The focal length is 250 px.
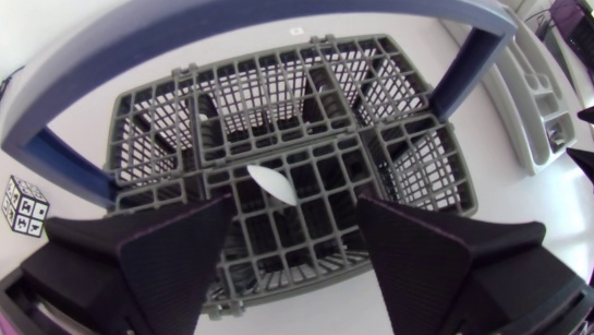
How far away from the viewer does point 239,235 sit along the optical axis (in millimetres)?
123

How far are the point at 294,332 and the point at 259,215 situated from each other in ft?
0.504

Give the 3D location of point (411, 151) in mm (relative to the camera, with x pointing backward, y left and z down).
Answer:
(-136, -68, -9)

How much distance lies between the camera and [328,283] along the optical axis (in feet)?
0.372

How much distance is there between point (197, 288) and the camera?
7.7cm

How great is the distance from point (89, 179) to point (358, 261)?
0.466 ft

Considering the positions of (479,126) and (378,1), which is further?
(479,126)

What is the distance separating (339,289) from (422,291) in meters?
0.179

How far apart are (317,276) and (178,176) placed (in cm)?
8.9

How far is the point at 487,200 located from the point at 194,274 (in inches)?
13.06

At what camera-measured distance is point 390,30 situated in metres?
0.330

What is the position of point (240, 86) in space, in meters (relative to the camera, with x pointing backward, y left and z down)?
(-0.145, 0.036, -0.050)

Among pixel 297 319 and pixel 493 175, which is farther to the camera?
pixel 493 175

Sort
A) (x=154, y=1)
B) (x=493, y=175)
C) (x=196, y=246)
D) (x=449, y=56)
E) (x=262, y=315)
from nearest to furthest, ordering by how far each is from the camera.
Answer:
(x=154, y=1), (x=196, y=246), (x=262, y=315), (x=493, y=175), (x=449, y=56)

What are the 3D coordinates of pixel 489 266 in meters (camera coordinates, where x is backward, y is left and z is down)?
(-0.041, -0.045, 0.025)

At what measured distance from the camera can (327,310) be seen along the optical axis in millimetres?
212

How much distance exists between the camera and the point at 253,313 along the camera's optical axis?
208 mm

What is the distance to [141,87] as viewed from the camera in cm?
14.2

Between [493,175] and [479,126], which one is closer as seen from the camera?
[493,175]

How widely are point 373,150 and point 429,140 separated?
0.130 ft

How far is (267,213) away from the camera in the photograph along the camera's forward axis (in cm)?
12.1

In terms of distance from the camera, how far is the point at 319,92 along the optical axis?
14.4cm

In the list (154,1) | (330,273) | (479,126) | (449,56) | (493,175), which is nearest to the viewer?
(154,1)
